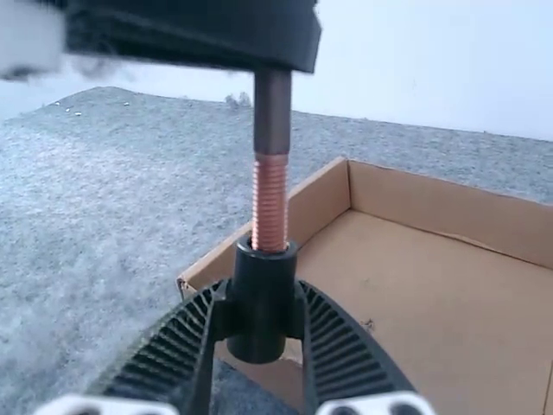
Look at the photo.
How distant is pixel <203, 298> from the black sleeve at <260, 277>? Measure in cm. Answer in JSON.
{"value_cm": 1.8}

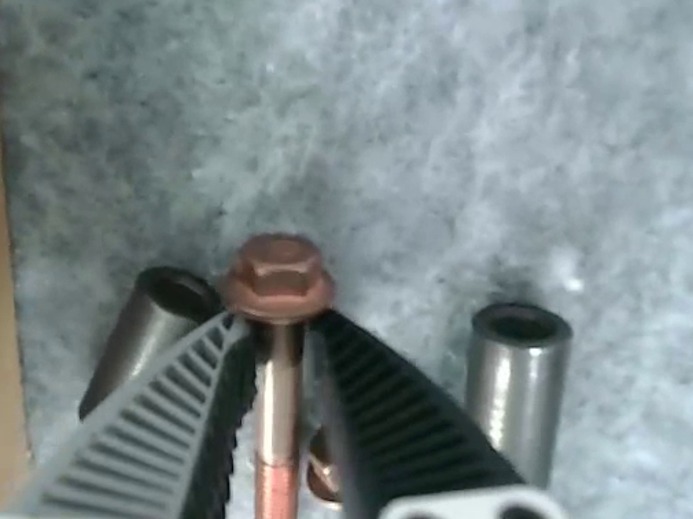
How distant is pixel <579, 208> from pixel <533, 503>? Measure in cm. Answer in JSON.
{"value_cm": 6.0}

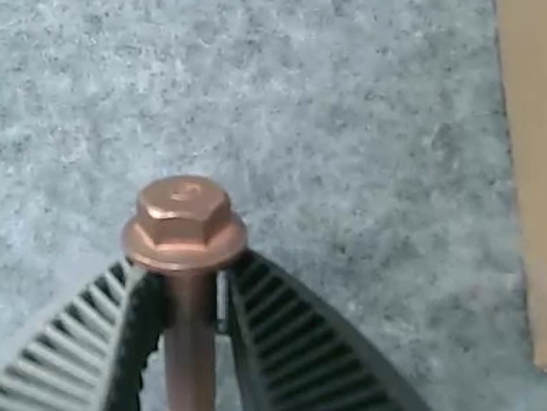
How distant is pixel <483, 265> from the copper-coloured hex-head bolt at <188, 355>? Measure in cm. Answer in JSON.
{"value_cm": 8.1}

